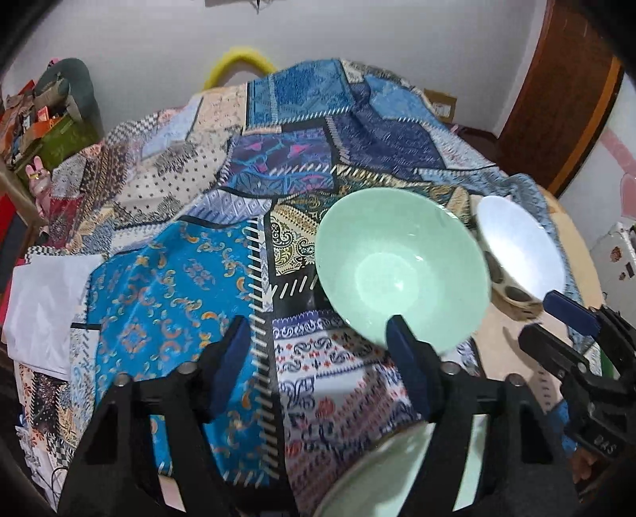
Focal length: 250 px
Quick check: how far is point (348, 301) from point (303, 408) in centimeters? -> 9.0
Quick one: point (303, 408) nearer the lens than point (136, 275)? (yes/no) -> yes
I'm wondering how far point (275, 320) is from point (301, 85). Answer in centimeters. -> 56.4
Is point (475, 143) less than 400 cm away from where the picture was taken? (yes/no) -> yes
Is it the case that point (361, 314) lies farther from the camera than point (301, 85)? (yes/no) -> no
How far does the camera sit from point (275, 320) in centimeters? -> 20.0
